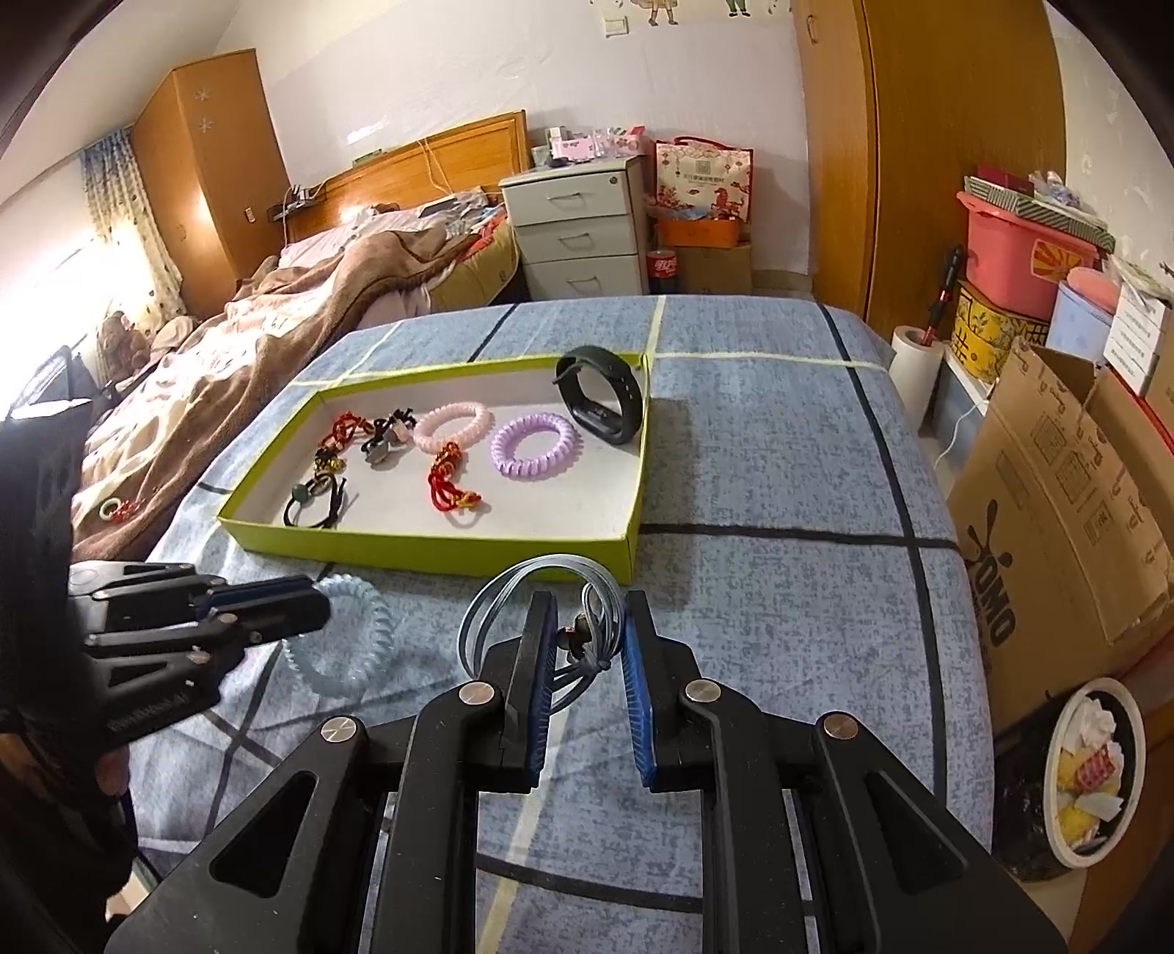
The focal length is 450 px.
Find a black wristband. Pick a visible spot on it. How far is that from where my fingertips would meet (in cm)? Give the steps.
Where the fingertips would meet: at (587, 617), depth ~ 12.9 cm
Black wristband: at (617, 428), depth ~ 25.8 cm
Ahead = object depth - fingertip depth = 25.8 - 12.9 = 12.9 cm
Right of the fingertips ~ 1.8 cm
Down from the fingertips ~ -7.3 cm
Distance = sqrt(ahead**2 + right**2 + down**2) = sqrt(12.9**2 + 1.8**2 + (-7.3)**2) = 14.9 cm
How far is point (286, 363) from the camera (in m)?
0.682
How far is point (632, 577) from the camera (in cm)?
19.6
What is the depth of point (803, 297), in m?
1.499
